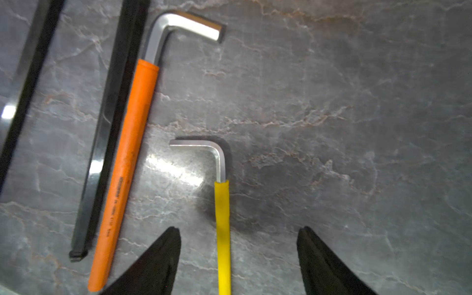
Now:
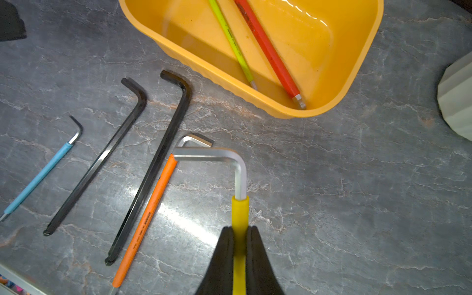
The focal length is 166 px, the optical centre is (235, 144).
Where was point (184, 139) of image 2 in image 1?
[165, 24]
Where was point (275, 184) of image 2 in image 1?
[362, 105]
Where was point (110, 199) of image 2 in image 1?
[58, 159]
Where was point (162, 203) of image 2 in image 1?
[144, 160]
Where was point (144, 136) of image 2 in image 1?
[88, 34]
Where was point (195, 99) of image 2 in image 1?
out of view
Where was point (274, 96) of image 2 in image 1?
out of view
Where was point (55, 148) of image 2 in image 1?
out of view
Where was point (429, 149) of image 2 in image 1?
out of view
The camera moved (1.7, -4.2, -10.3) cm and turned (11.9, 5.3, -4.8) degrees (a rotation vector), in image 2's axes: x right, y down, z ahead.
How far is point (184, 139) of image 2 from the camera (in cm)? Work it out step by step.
Match in image 1: (165, 24)
Lens distortion: small, but non-square pixels can throw off triangulation
Depth ~ 20.5 cm
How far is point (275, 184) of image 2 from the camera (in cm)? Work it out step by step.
Match in image 1: (362, 105)
Lens distortion: small
With the camera's turn undone = (362, 105) rotated by (-11.9, -5.3, 4.8) degrees = (338, 151)
Shift in x = 338 - 275 = 63 px
Pixels from centre = 338 - 235 = 103 px
Depth = (focal length * move right - pixels from centre * move ahead) / shift = (166 * 1.7 - 103 * (-10.3)) / 63 = (282.2 - (-1060.9)) / 63 = 1343.1 / 63 = 21.3 cm
